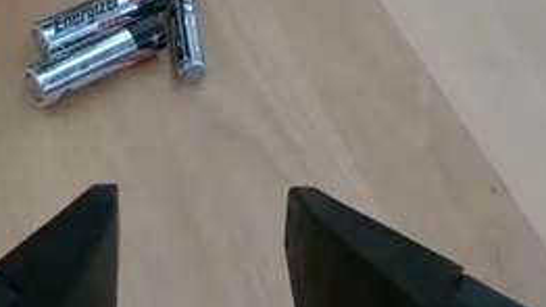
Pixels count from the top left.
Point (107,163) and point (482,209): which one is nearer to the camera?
point (107,163)

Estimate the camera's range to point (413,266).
0.082 m

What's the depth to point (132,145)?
0.212 m

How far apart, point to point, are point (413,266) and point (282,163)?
0.144 m

